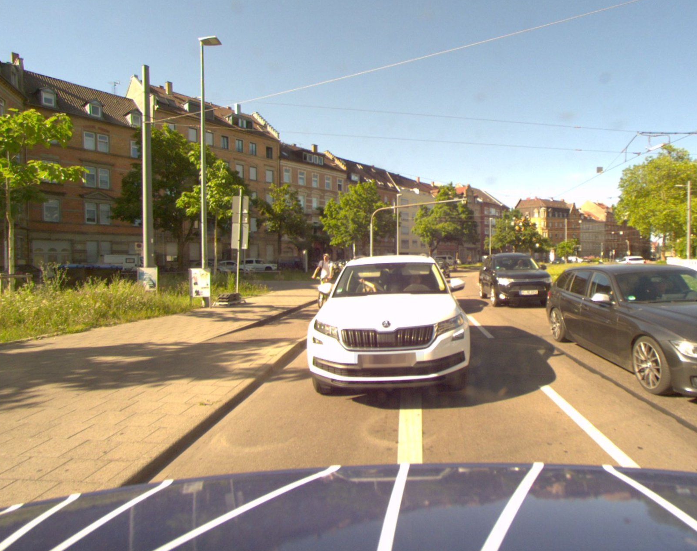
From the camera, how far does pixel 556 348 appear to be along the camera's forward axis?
6.47 m

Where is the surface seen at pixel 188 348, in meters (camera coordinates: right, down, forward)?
(-2.94, 1.38, 8.16)

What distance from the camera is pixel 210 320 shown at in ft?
37.6

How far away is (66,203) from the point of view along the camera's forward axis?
42.1 m

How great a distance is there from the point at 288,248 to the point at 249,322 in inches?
2006

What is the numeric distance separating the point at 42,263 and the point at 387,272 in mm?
45505

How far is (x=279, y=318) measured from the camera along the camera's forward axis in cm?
1215

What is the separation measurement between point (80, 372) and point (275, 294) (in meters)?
12.9

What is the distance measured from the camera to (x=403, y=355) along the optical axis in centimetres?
392

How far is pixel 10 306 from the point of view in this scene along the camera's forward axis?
389 inches

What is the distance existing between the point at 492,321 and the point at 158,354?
746 cm

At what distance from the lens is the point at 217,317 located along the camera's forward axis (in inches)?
476

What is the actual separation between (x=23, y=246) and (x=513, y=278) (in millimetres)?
43518

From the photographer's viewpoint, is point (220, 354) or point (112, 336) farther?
point (112, 336)

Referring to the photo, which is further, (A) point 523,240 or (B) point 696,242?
(A) point 523,240

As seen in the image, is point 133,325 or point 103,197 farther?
point 103,197

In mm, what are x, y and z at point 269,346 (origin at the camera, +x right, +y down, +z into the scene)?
(-1440, 1375, 8062)

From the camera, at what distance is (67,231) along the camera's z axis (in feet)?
138

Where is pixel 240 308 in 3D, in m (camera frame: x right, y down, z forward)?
(-3.44, 1.10, 14.03)

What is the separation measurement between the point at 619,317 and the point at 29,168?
14202mm

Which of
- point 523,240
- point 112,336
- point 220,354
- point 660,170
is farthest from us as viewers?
point 523,240

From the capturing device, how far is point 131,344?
8379 millimetres

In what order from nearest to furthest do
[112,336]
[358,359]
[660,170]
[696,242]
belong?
[358,359] < [112,336] < [696,242] < [660,170]
